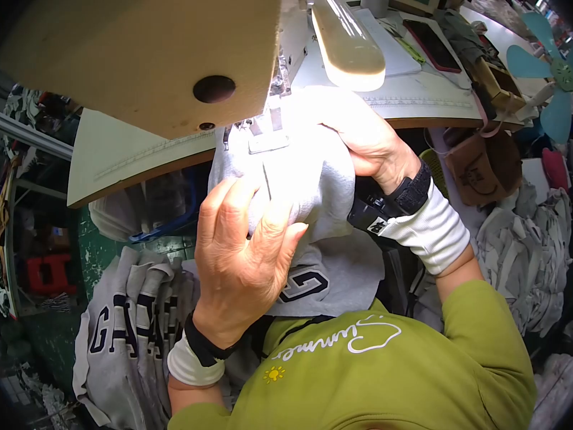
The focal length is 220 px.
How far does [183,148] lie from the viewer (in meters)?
0.327

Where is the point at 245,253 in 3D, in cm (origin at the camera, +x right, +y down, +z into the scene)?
(-2.8, 2.6, 14.6)

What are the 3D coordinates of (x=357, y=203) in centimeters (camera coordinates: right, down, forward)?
(8.2, -1.4, 24.3)

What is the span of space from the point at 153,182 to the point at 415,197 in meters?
0.728

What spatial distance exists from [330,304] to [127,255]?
0.391m

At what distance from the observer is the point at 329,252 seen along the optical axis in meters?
0.512

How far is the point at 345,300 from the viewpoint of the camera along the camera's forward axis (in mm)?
366

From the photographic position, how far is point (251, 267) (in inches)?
5.64

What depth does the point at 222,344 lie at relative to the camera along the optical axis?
0.566 feet

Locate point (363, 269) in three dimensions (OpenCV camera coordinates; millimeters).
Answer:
(180, 126, 482)

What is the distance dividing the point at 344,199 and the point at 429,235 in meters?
0.111

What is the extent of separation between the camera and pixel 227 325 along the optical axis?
16.5 centimetres

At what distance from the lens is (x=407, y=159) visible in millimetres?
183

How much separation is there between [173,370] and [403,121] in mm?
494

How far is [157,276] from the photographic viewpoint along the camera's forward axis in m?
0.341

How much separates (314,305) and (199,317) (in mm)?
247

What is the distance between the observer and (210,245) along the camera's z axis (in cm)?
14.6

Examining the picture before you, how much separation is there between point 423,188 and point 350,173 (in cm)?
8.0
